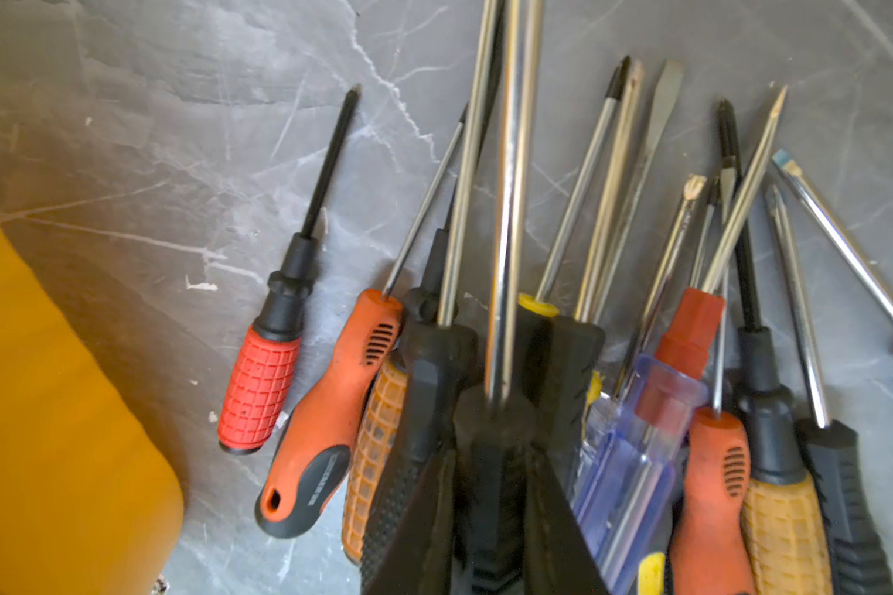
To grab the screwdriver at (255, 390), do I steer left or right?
left
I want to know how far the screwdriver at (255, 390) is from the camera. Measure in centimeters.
13.3
